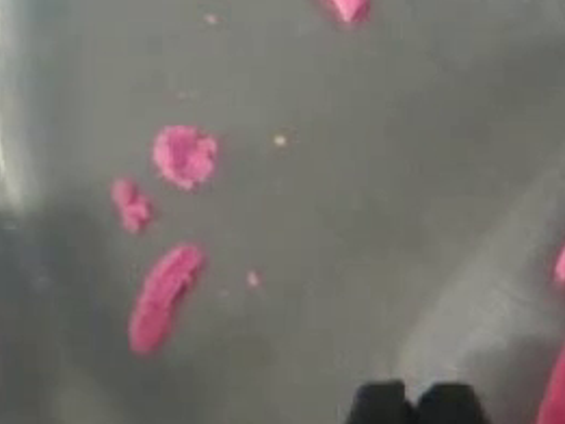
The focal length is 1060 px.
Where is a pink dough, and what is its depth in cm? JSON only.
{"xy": [176, 271], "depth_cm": 15.3}
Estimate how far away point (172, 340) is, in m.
0.149
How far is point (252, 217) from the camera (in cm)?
15.6
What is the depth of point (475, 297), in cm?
15.1
